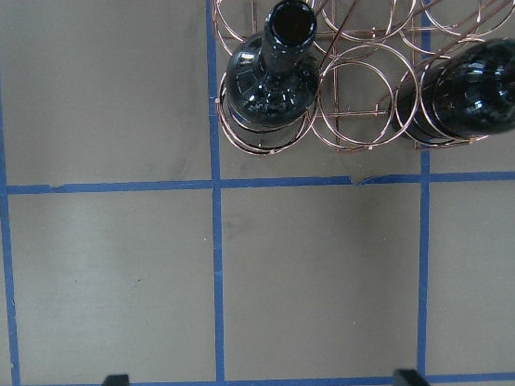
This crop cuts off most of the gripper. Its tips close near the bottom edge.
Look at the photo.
Query: Along the hand's up/down axis, how far is the bottle at (273,76) from the gripper's pointing line? (in cm) Use signs: + is up.
Result: +14.4
Query: Looking at this frame, should the TCP go left to align with the bottle at (273,76)?
Result: No.
Query: I'd like the distance from the camera to the bottle at (273,76). (in cm)
Result: 28.7
